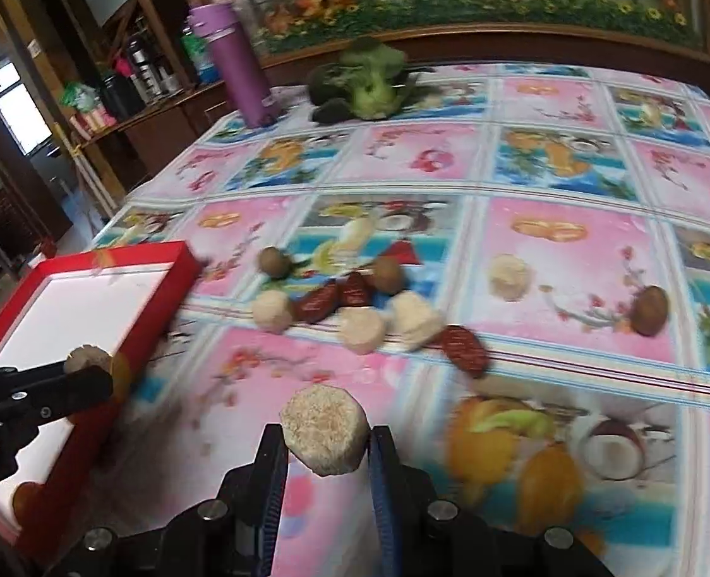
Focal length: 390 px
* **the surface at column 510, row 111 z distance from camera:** 39.2 centimeters.
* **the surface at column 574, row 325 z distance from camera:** 18.4 centimeters.
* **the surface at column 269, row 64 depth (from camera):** 124.9 centimeters.
